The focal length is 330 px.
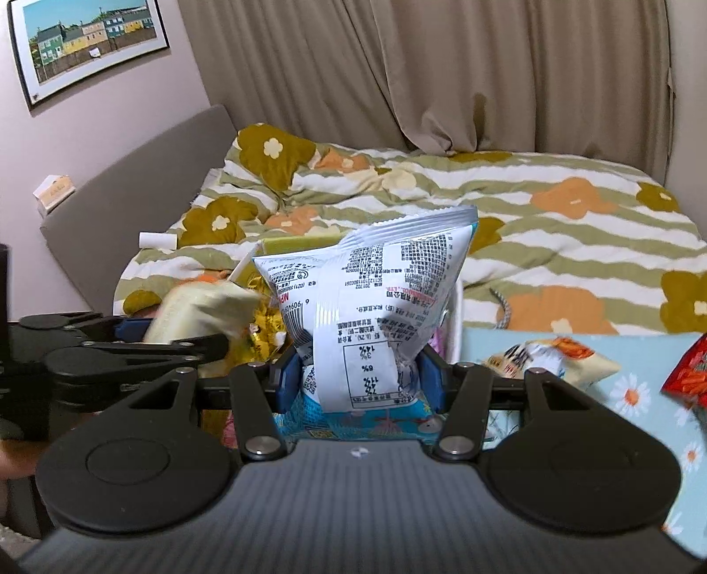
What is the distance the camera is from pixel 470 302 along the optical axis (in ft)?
2.22

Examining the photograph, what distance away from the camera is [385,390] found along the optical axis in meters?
0.10

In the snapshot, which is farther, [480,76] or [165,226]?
[165,226]

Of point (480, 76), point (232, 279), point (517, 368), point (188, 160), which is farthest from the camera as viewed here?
point (188, 160)

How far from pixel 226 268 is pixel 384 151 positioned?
0.86 meters

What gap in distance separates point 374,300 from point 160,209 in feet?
4.25

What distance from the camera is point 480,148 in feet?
4.11

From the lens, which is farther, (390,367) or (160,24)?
(160,24)

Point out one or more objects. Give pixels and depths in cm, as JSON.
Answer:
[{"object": "white packet", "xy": [367, 300], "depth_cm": 10.9}]

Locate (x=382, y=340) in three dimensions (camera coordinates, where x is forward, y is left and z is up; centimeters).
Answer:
(10.3, -0.8, -2.1)

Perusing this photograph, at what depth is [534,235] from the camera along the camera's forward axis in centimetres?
74.9

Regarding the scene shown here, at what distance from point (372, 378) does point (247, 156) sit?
1.23 metres

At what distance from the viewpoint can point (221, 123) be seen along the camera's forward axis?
1.41 m

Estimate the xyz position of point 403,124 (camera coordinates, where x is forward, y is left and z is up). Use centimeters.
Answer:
(117.1, -17.5, 57.9)

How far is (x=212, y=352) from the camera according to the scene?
18.7 centimetres

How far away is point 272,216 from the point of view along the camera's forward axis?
1.13m

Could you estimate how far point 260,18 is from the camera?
3.582ft

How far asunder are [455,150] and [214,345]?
1284 mm
